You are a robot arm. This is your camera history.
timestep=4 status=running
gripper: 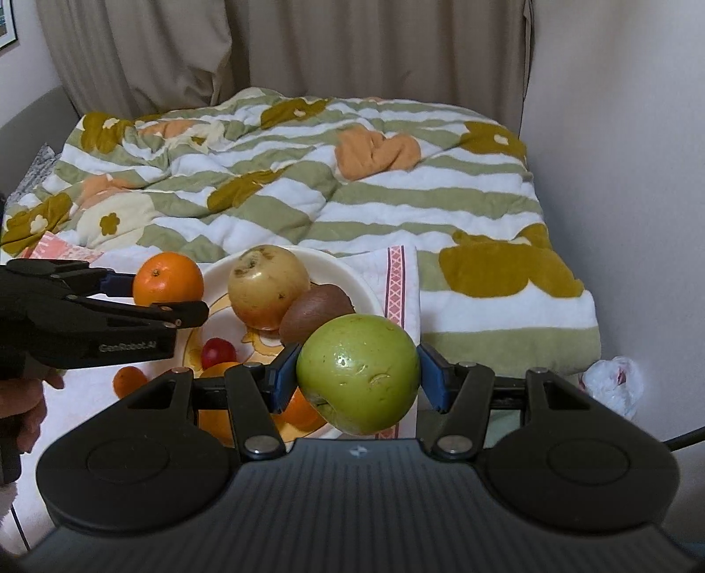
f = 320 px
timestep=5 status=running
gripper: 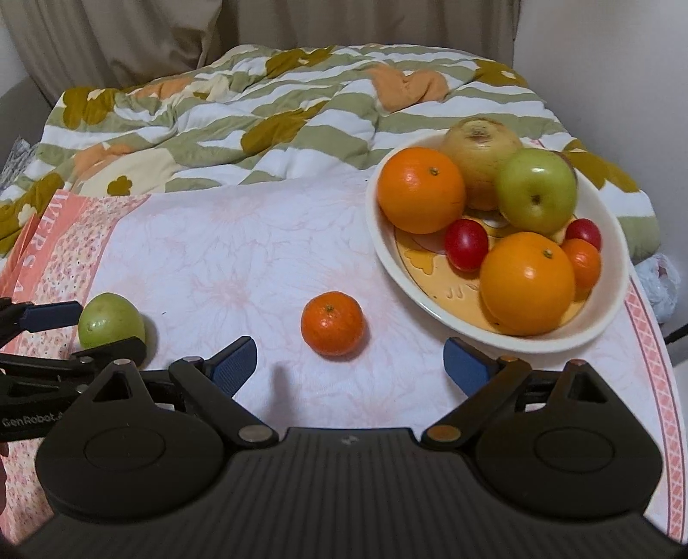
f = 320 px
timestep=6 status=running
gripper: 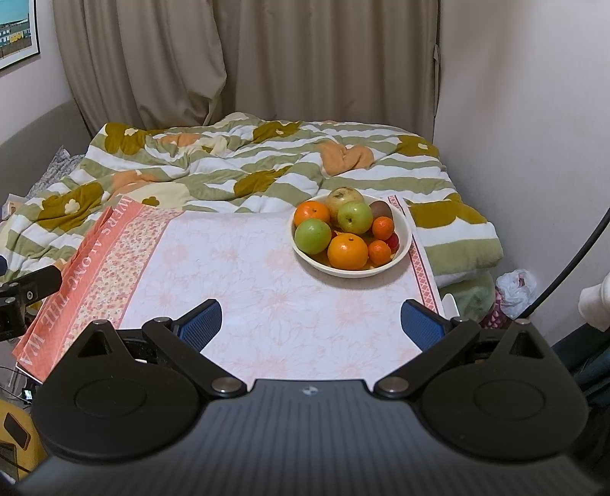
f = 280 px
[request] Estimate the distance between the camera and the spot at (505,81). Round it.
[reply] 69 centimeters
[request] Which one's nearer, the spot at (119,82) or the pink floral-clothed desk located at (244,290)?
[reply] The pink floral-clothed desk located at (244,290)
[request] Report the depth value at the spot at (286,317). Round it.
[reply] 37 centimeters
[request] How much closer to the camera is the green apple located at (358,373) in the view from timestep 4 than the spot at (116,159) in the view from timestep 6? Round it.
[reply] 93 centimeters
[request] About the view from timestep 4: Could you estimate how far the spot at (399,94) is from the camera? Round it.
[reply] 119 centimeters
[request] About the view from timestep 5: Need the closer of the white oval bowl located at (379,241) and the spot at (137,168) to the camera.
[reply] The white oval bowl located at (379,241)
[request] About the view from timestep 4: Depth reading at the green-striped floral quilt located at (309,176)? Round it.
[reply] 70 centimeters
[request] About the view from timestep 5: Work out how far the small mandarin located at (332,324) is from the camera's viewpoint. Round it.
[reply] 17 centimeters
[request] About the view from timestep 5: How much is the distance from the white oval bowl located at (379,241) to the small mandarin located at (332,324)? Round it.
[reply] 6 centimeters
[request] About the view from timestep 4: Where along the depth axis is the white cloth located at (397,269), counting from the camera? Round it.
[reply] 34 centimeters
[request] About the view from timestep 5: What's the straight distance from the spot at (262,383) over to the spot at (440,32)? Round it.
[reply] 142 centimeters
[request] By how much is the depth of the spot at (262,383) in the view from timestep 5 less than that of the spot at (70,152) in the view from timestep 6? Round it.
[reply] 102 centimeters
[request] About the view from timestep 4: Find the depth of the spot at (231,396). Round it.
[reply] 8 centimeters
